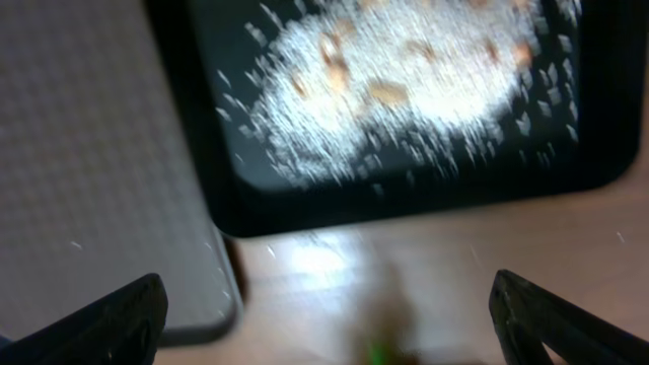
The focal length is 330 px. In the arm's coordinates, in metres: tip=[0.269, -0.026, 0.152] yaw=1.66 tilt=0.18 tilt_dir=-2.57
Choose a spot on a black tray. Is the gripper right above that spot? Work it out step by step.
Black tray: pixel (258, 206)
Where the gripper would land: (341, 170)
Gap right in the picture ≈ -0.066 m
Gap up in the picture ≈ -0.031 m
Picture right, in the arm's axes = (cos(yaw), sin(yaw)) = (cos(1.66), sin(1.66)) = (-0.089, 0.996)
Picture up, in the arm's axes = (-sin(yaw), cos(yaw)) = (-0.996, -0.089)
Move = gap right · picture right + gap up · picture up = -0.066 · (-0.089, 0.996) + (-0.031) · (-0.996, -0.089) = (0.037, -0.063) m
New position = tip + move = (0.269, -0.026) + (0.037, -0.063) = (0.306, -0.089) m
Length of the move = √(0.037² + (-0.063)²) = 0.073 m
Lined up (within 0.02 m)? 0.073 ≥ 0.02, so no
